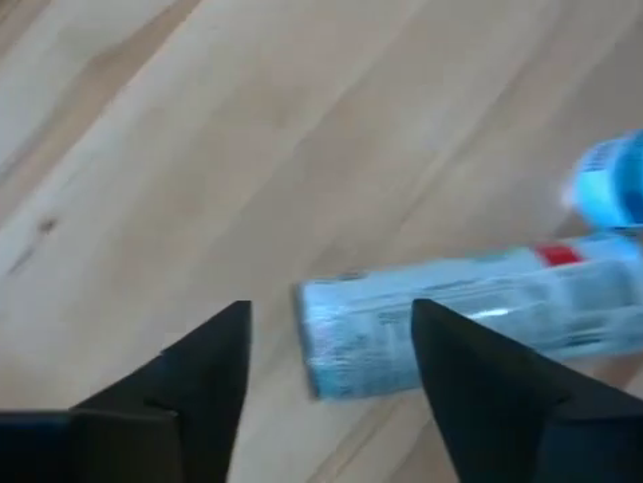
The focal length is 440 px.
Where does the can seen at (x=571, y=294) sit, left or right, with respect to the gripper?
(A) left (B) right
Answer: B
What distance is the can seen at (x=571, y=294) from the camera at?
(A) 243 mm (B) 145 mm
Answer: B
